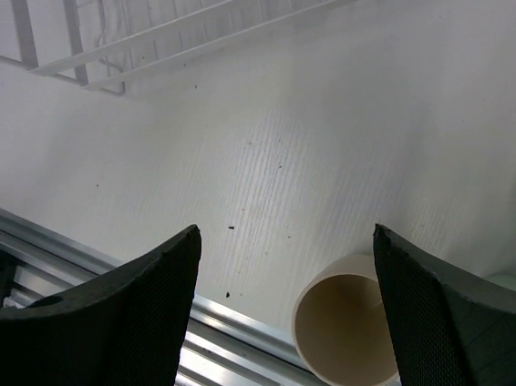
With the rack at pixel column 140, row 19 as the reference, is the beige cup at pixel column 339, row 321 down or up on screen?
A: down
B: up
A

I'm trying to figure out the layout here. Is the beige cup at pixel column 339, row 321 on the left or the right of the rack at pixel column 140, row 19 in the photo?
A: right
B: left
A

